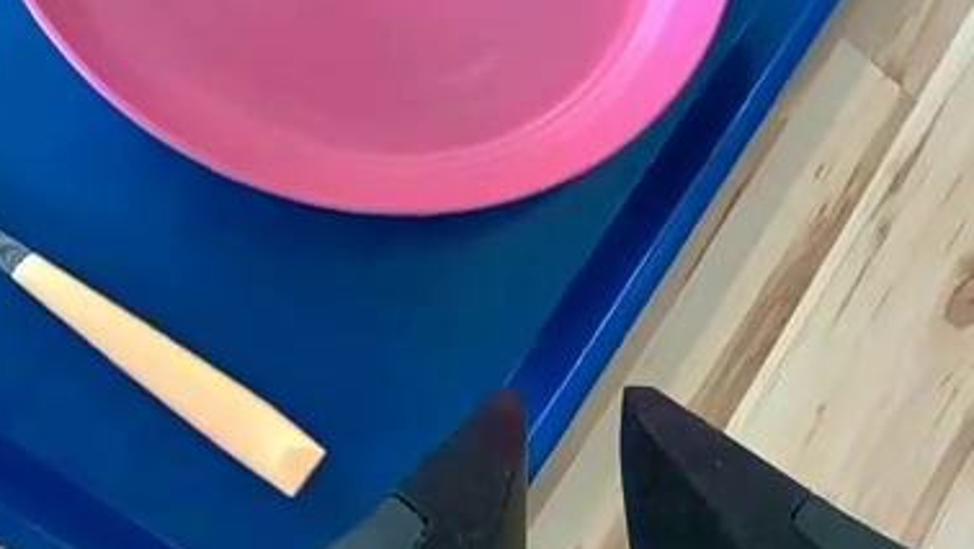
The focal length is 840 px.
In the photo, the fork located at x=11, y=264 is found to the left of the gripper.
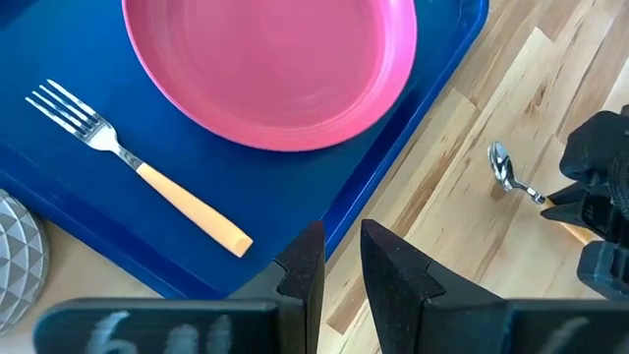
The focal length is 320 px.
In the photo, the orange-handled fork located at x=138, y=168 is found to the left of the gripper.
